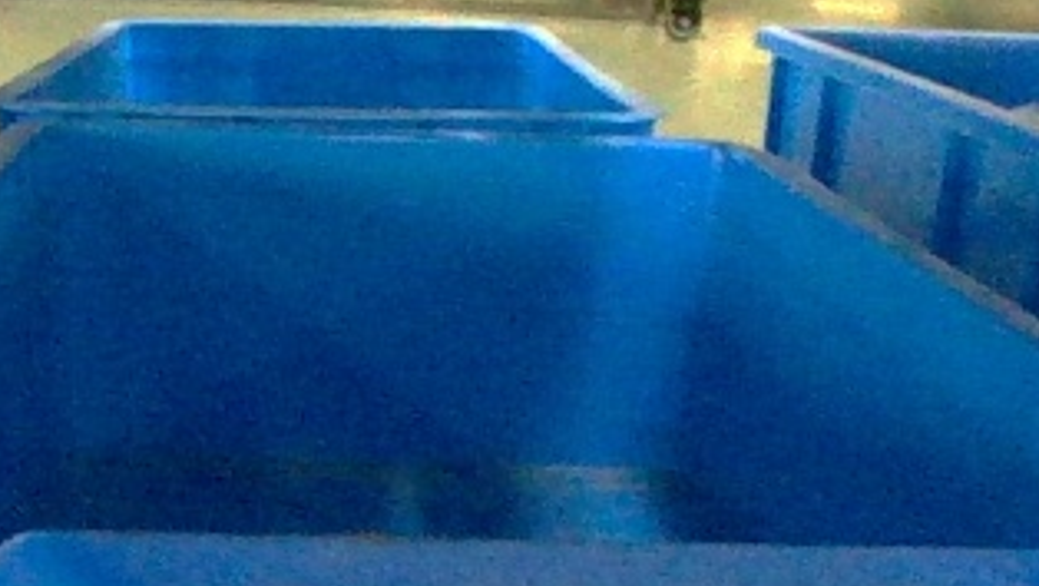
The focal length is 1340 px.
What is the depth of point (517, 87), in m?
0.967
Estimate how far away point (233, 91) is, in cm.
98.4
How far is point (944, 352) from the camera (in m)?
0.378
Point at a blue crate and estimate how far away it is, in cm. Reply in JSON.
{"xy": [190, 74], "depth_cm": 98.5}
